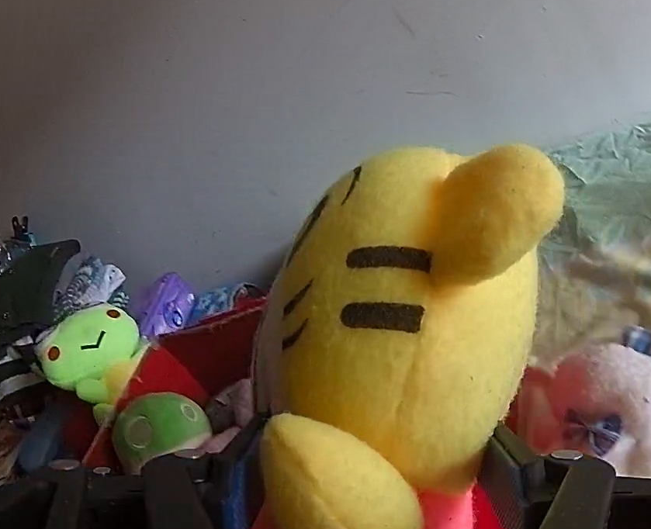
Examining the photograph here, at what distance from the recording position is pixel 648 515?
78 mm

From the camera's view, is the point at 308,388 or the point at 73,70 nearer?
the point at 308,388

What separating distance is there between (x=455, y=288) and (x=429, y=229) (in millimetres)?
12

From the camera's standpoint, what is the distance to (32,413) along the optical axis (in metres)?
0.834

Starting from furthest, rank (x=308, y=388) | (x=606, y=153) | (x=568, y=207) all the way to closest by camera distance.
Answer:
1. (x=606, y=153)
2. (x=568, y=207)
3. (x=308, y=388)

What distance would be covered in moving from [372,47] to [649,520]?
68.8cm

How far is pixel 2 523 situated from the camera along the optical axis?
0.228 ft

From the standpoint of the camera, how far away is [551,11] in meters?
0.595

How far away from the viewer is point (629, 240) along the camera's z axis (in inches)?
18.77

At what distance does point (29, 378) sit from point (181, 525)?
0.900 meters

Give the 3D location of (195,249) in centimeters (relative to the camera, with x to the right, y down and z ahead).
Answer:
(-22.4, -2.7, 98.8)

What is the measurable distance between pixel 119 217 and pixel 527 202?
99.0cm

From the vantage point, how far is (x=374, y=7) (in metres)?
0.658

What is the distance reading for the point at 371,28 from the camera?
676 mm

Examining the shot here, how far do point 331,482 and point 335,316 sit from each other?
0.031m

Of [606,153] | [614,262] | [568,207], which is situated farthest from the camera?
[606,153]

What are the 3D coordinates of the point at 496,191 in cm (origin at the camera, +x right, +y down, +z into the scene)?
(3.0, -1.3, 9.9)

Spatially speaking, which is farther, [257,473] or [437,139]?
[437,139]

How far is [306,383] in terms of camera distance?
110mm

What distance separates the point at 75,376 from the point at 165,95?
1.395 feet

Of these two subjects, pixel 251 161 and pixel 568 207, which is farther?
pixel 251 161

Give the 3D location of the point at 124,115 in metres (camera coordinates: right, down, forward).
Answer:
(-0.322, -0.236, 0.864)

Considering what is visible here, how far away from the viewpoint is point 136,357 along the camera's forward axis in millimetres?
705
